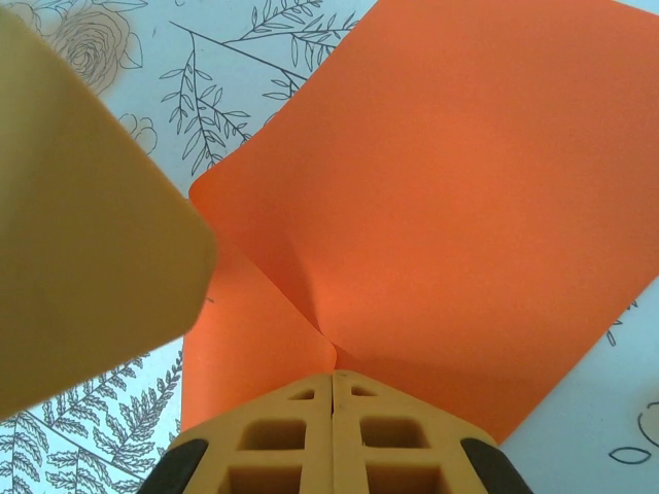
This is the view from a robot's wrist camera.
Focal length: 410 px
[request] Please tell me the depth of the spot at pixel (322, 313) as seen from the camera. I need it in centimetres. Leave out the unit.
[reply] 10.1
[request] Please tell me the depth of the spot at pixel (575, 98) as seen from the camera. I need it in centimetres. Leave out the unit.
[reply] 9.7
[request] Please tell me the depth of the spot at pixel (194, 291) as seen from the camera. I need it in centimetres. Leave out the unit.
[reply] 6.0
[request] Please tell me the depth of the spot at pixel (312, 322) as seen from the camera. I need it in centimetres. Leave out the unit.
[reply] 10.2
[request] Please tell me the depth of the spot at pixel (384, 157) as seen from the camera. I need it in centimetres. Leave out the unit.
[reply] 10.6
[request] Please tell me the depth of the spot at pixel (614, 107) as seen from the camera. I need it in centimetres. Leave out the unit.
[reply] 9.4
